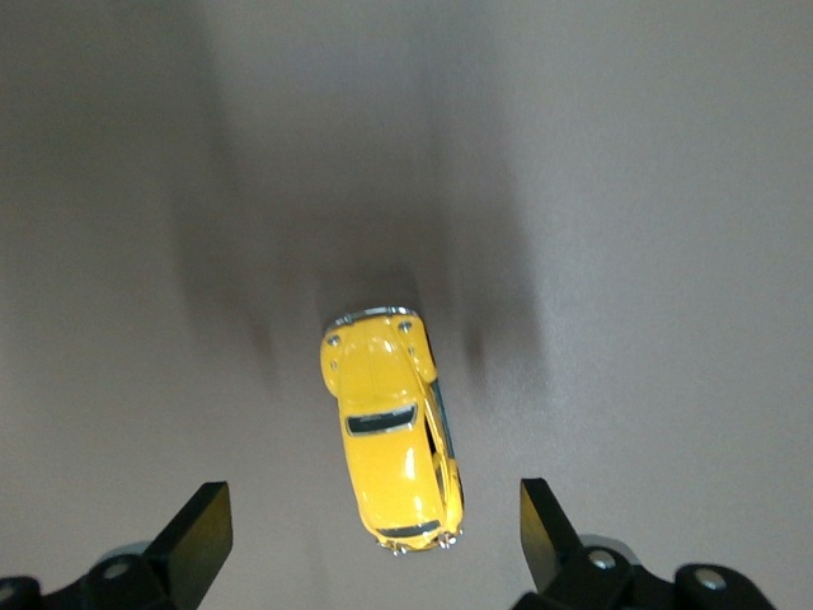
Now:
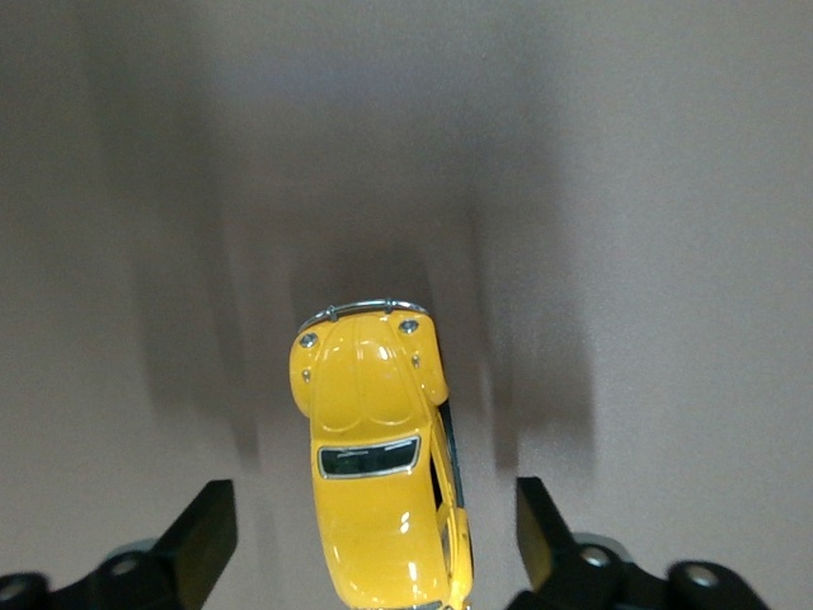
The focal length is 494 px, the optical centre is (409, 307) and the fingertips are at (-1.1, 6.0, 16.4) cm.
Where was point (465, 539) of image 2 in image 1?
[455, 478]
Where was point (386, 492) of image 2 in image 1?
[395, 444]
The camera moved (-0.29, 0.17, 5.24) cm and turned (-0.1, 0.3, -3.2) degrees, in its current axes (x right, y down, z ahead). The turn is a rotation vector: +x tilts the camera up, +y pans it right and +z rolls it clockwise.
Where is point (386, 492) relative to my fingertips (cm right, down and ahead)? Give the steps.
Match in image 1: (395, 444)
Lens distortion: small
With the camera's turn undone = (395, 444) rotated by (0.1, -0.3, 3.2) degrees = (385, 442)
Disparity in y = 442 - 492 = -50 px
Pixels from centre = 442 - 307 = 135 px
Depth = (focal length * move down - pixels from centre * move ahead) / disparity = (494 * 0.17 - 135 * 5.24) / (-50) = (83.98 - 707.4) / (-50) = -623.42 / (-50) = 12.5 cm
Right of the camera = (x - centre x) * depth / focal length = (386 - 409) * 12.5 / 494 = -0.6 cm
Down from the camera = (y - centre y) * depth / focal length = (492 - 307) * 12.5 / 494 = 4.7 cm
Offset = (right, down, depth) - fingertips = (-0.6, 4.7, 12.5) - (-1.1, 6.0, 16.4) = (0.5, -1.3, -3.9) cm
If I closed now, would that point be between the fingertips? maybe
